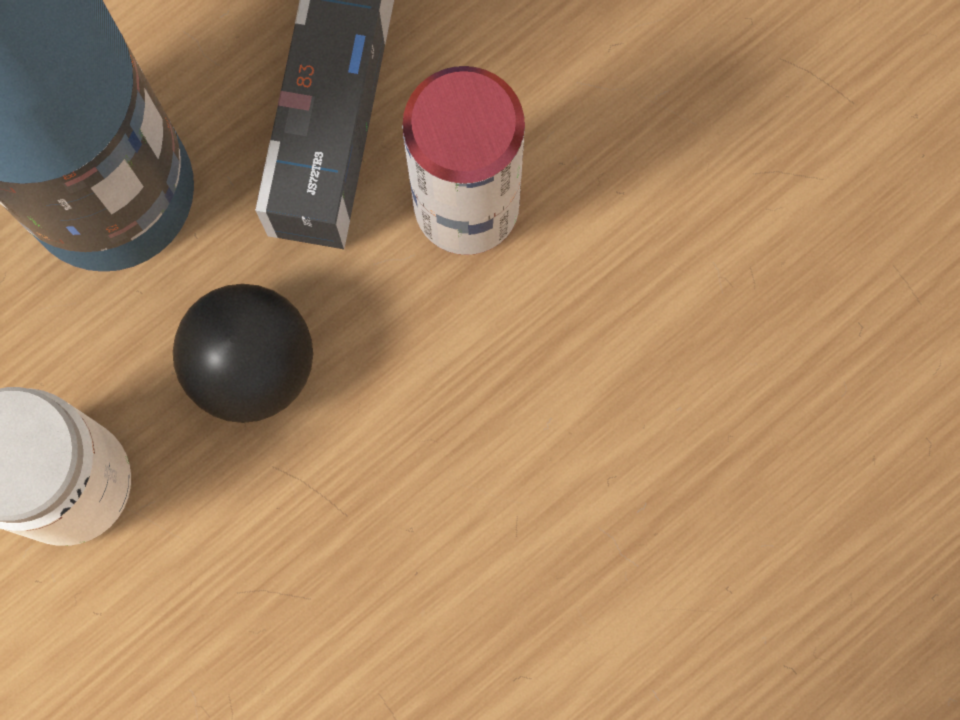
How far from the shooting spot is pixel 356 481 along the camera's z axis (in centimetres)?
84.8

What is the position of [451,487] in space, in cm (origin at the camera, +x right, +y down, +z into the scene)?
(-1.4, 6.3, 84.7)

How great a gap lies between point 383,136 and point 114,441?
20.6cm

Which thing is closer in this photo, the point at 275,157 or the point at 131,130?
the point at 131,130

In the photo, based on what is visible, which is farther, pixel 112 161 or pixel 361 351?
pixel 361 351

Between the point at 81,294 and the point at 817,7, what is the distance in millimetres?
405

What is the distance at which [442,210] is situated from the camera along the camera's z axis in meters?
0.791

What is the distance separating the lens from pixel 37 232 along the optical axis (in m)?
0.808

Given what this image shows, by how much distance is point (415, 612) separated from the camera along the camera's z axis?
2.741 ft

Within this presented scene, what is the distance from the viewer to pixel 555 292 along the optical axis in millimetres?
865

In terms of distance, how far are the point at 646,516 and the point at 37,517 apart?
291 millimetres

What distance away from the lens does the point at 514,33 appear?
0.891m

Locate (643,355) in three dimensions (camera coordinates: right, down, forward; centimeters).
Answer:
(8.2, -0.2, 85.9)

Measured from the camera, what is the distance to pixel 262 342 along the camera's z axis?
2.609 feet

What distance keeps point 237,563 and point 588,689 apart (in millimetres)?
181

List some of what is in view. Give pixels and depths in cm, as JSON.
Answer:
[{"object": "can", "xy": [464, 158], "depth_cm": 73.9}]

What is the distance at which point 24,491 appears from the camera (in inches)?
29.01

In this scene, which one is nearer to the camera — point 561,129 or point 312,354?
point 312,354
